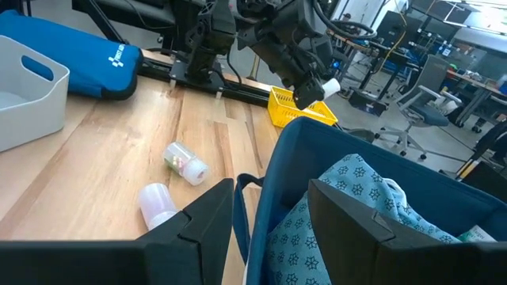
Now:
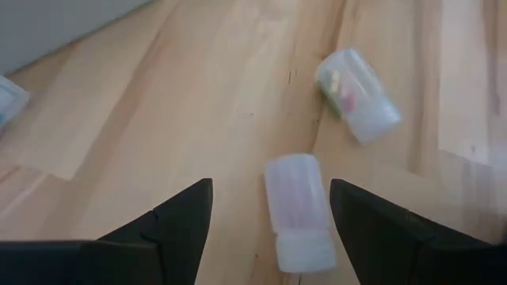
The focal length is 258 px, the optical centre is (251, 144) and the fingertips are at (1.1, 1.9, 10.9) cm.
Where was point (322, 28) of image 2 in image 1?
[166, 139]
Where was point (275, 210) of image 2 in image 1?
[147, 212]
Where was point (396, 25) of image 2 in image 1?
[205, 136]
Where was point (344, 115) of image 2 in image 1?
[181, 172]
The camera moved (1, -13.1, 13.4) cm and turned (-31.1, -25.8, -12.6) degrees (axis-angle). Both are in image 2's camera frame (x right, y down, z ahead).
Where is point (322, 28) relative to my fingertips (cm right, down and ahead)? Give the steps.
In image 1: (166, 139)
Lens distortion: small
Corrected for the turn = (166, 139) rotated by (31.1, 25.8, 12.6) degrees = (304, -25)
Disparity in y = -25 - 28 = -53 px
Pixels from centre = -25 - 144 = -169 px
Depth = (focal length · move down - pixels from centre · move ahead) / disparity = (258 · (-13.1) - (-169) · 13.4) / (-53) = (-3379.8 - (-2264.6)) / (-53) = -1115.2 / (-53) = 21.0 cm
Right of the camera = (x - centre x) · depth / focal length = (322 - 251) · 21.0 / 258 = 5.8 cm
Down from the camera = (y - centre y) · depth / focal length = (28 - 144) · 21.0 / 258 = -9.4 cm
From the fingertips = (right, down, depth) - fingertips = (5.8, -9.4, 21.0) - (1.1, 1.9, 10.9) = (4.7, -11.3, 10.1) cm
Is that point where the fingertips would close? no
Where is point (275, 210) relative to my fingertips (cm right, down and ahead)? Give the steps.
In image 1: (147, 212)
Lens distortion: small
Corrected for the turn = (147, 212) rotated by (31.1, 25.8, 12.6) degrees = (273, 57)
Disparity in y = 57 - 210 = -153 px
Pixels from centre = 57 - 144 = -87 px
Depth = (focal length · move down - pixels from centre · move ahead) / disparity = (258 · (-13.1) - (-87) · 13.4) / (-153) = (-3379.8 - (-1165.8)) / (-153) = -2214 / (-153) = 14.5 cm
Right of the camera = (x - centre x) · depth / focal length = (275 - 251) · 14.5 / 258 = 1.3 cm
Down from the camera = (y - centre y) · depth / focal length = (210 - 144) · 14.5 / 258 = 3.7 cm
From the fingertips = (right, down, depth) - fingertips = (1.3, 3.7, 14.5) - (1.1, 1.9, 10.9) = (0.2, 1.8, 3.6) cm
Is that point where the fingertips would close? no
